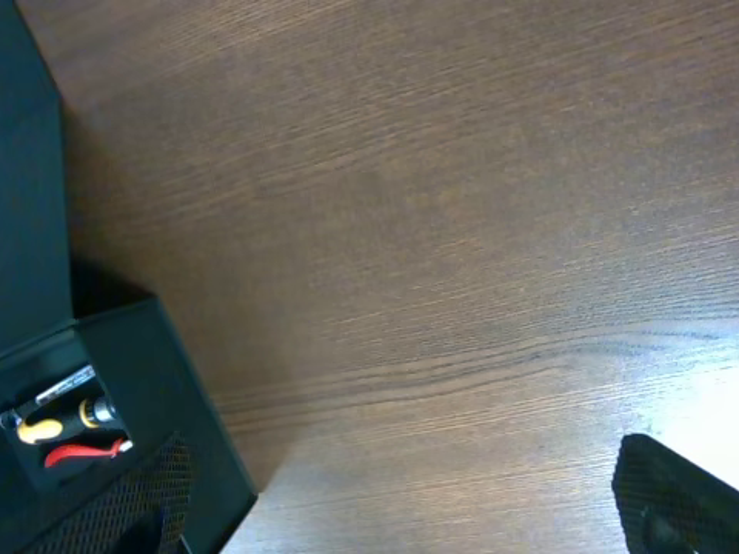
Straight-line range from the fingertips to the screwdriver at [93, 414]: 38.7 centimeters.
